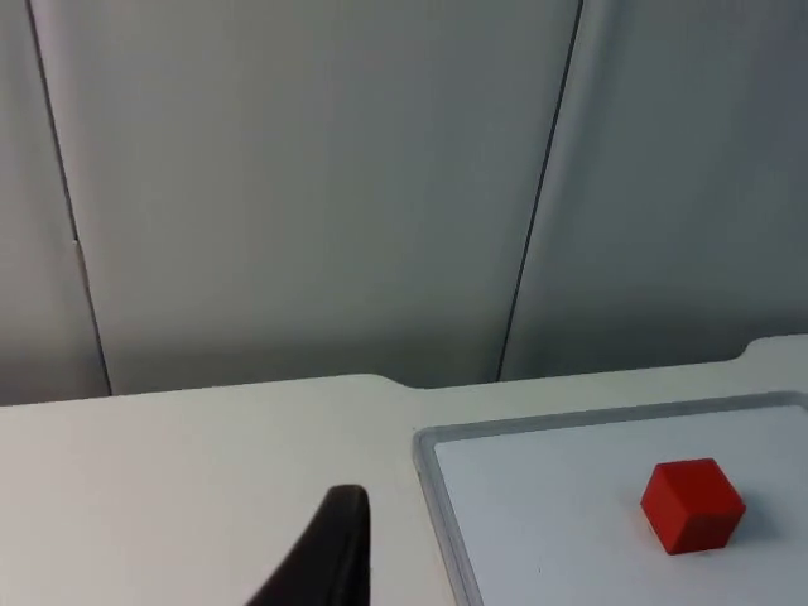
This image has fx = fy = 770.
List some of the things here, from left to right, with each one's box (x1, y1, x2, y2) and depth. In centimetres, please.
1. white board with gray frame: [414, 393, 808, 606], 62.1 cm
2. red cube: [641, 458, 746, 554], 56.9 cm

